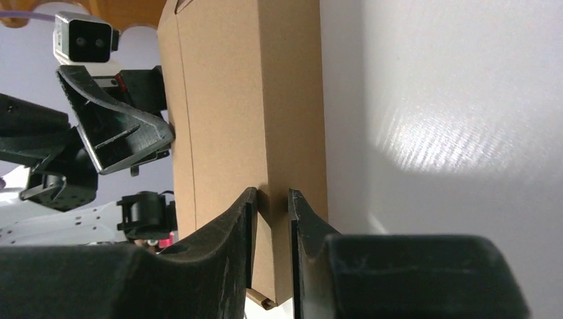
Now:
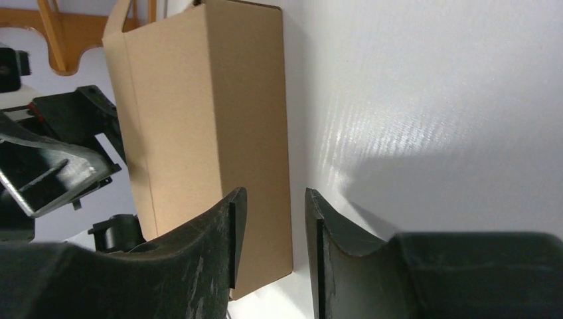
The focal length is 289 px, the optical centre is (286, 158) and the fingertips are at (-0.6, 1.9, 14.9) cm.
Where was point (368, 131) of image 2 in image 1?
[414, 139]
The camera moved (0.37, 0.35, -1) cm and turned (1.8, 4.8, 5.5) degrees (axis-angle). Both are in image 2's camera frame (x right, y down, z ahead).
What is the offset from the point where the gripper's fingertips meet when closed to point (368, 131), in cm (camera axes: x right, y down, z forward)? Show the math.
Same point in image 1: (414, 139)
Lens distortion: small
With the camera's turn undone = (414, 139) rotated by (-1.8, -4.8, -5.5) degrees = (384, 138)
Shift in x = 384 - 368 = 16 px
Pixels from centre = 384 - 286 = 98 px
Depth = (focal length * move right - pixels from centre * move ahead) / shift = (289 * 0.37 - 98 * (-1)) / 16 = (106.93 - (-98)) / 16 = 204.93 / 16 = 12.8 cm
Right of the camera = (x - centre x) * depth / focal length = (368 - 286) * 12.8 / 289 = 3.6 cm
Down from the camera = (y - centre y) * depth / focal length = (131 - 158) * 12.8 / 289 = -1.2 cm
Offset = (right, down, depth) - fingertips = (3.6, -1.2, 12.8) - (-0.6, 1.9, 14.9) = (4.2, -3.1, -2.1) cm
Would closing now pinch that exact spot? no
